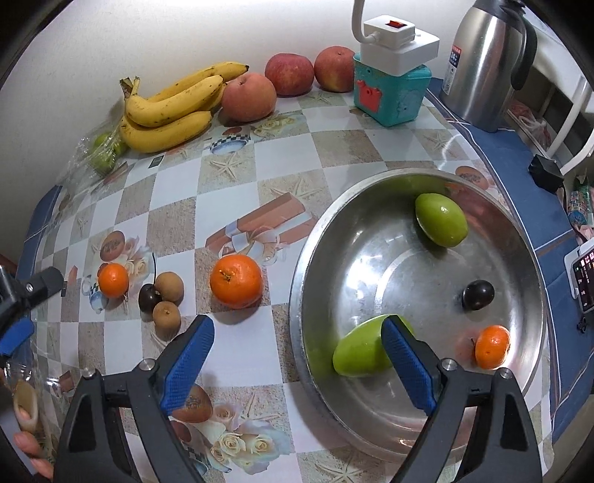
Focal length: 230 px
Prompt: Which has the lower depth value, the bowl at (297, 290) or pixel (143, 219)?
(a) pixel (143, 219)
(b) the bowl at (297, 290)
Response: (b)

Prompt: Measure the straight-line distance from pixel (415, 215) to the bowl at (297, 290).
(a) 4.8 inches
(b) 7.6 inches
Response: (a)

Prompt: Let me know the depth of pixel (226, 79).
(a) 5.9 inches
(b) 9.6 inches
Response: (b)

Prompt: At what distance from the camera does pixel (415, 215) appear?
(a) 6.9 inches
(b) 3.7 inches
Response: (a)

